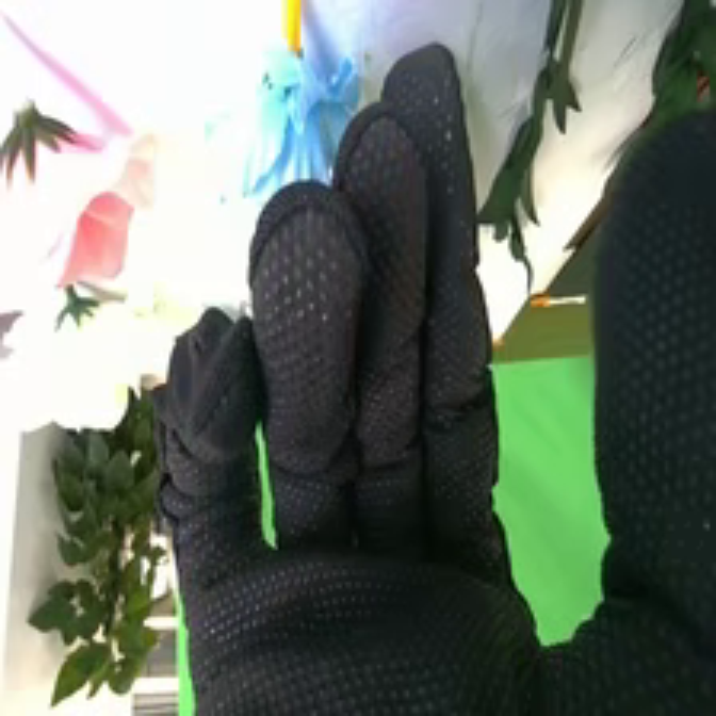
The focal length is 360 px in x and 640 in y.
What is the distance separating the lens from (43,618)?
7.607 ft

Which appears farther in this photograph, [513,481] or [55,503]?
[55,503]

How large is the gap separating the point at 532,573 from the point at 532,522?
8.6 centimetres

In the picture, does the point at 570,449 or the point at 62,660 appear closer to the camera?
the point at 570,449

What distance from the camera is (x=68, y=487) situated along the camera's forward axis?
2351mm

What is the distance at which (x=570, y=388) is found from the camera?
3.809 ft

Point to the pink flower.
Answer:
(100, 238)

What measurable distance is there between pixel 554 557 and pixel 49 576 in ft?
9.88

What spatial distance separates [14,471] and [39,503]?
200 mm

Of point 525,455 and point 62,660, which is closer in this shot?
point 525,455

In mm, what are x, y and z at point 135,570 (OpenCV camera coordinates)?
(-1640, 880, 2603)

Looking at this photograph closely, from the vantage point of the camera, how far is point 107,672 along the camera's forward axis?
245.1 cm

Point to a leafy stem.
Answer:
(560,84)

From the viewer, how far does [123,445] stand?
249.2 centimetres

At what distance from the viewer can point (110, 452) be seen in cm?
241.4

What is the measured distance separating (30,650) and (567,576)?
3047 millimetres

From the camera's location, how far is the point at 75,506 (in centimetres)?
238.0

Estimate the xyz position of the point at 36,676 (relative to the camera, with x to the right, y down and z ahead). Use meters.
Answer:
(-2.088, 1.160, 2.310)

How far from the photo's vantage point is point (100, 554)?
2.45 m
